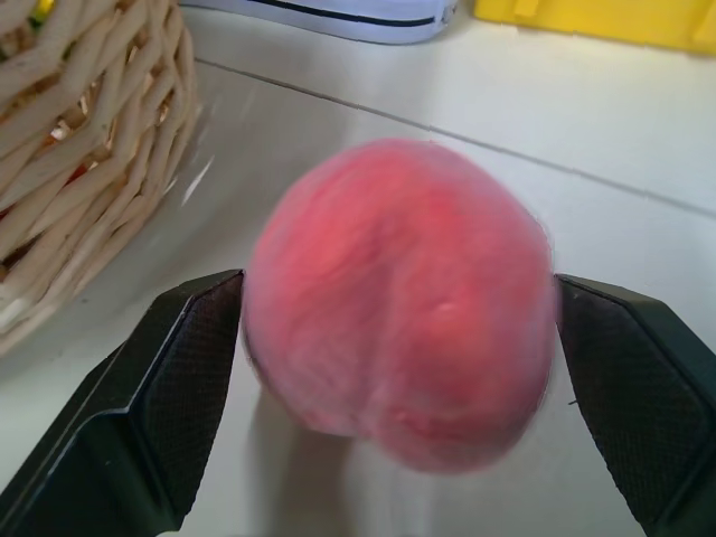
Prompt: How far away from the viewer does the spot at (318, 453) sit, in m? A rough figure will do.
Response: 0.10 m

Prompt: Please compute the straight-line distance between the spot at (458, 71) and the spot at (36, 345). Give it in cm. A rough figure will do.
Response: 20 cm

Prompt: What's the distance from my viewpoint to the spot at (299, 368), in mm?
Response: 76 mm

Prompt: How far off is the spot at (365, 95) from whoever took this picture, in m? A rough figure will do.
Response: 0.19 m

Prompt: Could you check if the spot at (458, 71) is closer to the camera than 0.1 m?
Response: no

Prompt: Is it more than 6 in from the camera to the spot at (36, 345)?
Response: no

